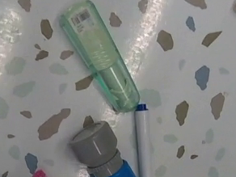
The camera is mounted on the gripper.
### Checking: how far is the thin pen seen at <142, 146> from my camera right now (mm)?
Approximately 245 mm

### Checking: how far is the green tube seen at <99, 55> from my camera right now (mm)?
Approximately 222 mm

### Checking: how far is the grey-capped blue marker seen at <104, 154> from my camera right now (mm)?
Approximately 217 mm

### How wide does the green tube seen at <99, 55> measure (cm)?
Approximately 2.5 cm

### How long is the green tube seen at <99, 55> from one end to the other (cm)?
Approximately 8.4 cm

